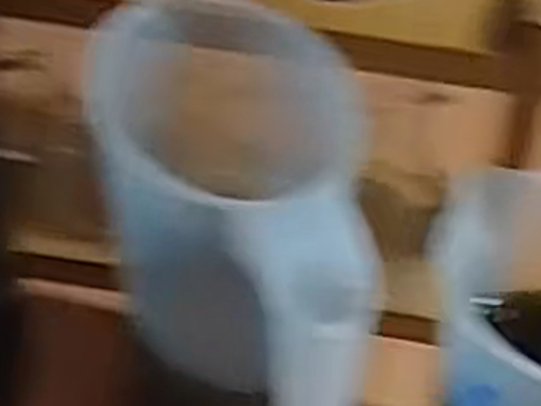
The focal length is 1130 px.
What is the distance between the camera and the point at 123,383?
0.580 metres

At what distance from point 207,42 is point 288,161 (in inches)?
2.42

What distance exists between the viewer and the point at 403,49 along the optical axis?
1.700ft

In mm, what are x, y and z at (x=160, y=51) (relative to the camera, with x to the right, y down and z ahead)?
(-46, -62, 468)

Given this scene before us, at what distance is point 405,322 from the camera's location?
473 millimetres

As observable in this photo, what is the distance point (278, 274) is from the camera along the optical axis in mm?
390

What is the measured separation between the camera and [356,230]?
397 mm

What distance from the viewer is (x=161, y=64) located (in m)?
0.470

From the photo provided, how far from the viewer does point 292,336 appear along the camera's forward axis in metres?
0.391

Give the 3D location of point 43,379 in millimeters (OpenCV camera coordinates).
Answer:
(-117, 91, 575)

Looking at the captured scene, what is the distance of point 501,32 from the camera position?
49.6 centimetres

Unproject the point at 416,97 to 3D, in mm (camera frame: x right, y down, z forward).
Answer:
(75, -54, 581)

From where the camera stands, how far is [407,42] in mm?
519
